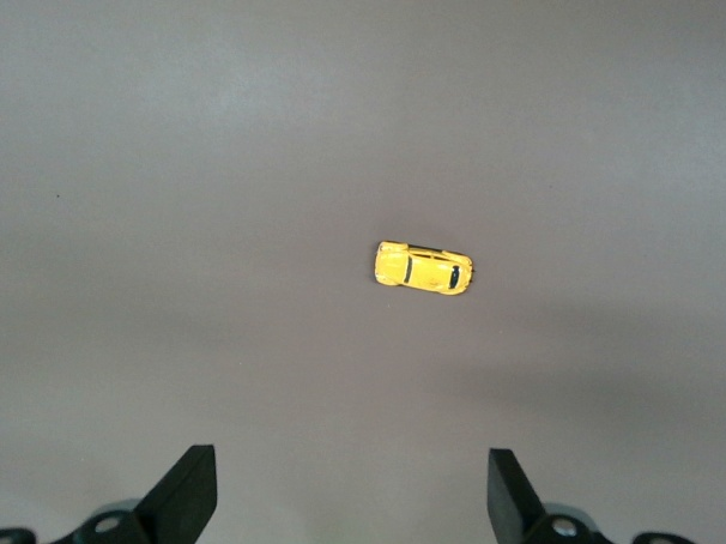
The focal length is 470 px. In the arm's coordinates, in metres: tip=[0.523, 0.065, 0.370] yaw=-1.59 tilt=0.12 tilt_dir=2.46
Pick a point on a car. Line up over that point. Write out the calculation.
Car: at (422, 270)
Going straight down, the gripper lands at: (397, 276)
Error right in the picture ~ 0.027 m
Error up in the picture ~ 0.009 m
Picture right, in the arm's axes = (cos(yaw), sin(yaw)) = (cos(-1.59), sin(-1.59)) = (-0.019, -1.000)
Picture up, in the arm's axes = (-sin(yaw), cos(yaw)) = (1.000, -0.019)
Move = error right * picture right + error up * picture up = 0.027 * (-0.019, -1.000) + 0.009 * (1.000, -0.019) = (0.008, -0.027) m
Target = tip + move = (0.523, 0.065) + (0.008, -0.027) = (0.531, 0.038) m
Distance to move = sqrt(0.008**2 + (-0.027)**2) = 0.028 m
Lined up to begin with (within 0.02 m)? 0.028 >= 0.02, so no
